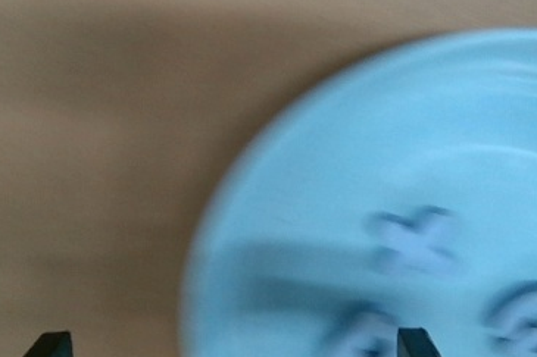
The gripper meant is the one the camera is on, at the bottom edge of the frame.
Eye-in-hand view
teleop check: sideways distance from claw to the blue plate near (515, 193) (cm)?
Right by 9.2 centimetres
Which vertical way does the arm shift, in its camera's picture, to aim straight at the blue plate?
Up
